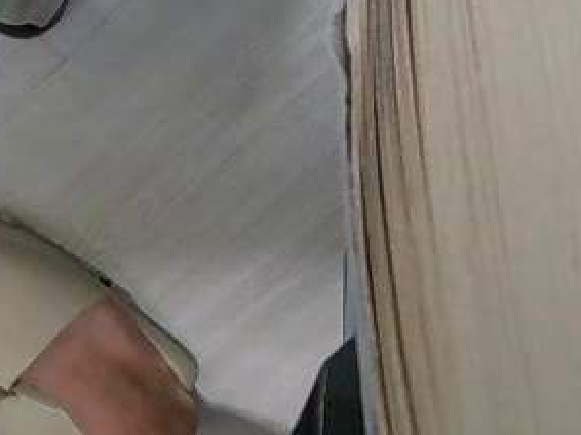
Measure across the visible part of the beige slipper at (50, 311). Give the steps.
Physical size ≈ 10.5 cm
Endpoints: (2, 386), (82, 264)
Apparent size = √((82 - 2)² + (386 - 264)²) = 146 px
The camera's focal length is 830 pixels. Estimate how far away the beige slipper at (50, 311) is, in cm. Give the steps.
Distance = focal length × physical size / apparent size = 830 × 10.5 / 146 = 59.7 cm
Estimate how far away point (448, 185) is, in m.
0.064
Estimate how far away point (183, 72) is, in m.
0.566
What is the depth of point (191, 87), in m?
0.571
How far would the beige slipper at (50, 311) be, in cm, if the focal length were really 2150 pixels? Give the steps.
Distance = focal length × physical size / apparent size = 2150 × 10.5 / 146 = 154.6 cm
